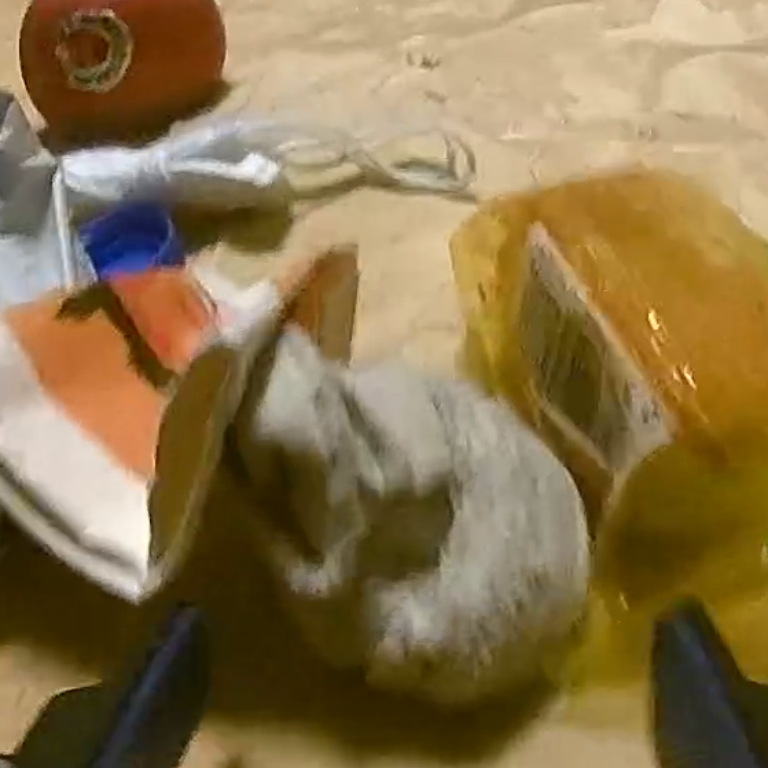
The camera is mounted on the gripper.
Horizontal move in the image needed to bring the yellow plastic bag seen at (650, 335) to the grey wad seen at (432, 529): left.
The vertical direction in the picture that takes the grey wad seen at (432, 529) to the yellow plastic bag seen at (650, 335) is up.
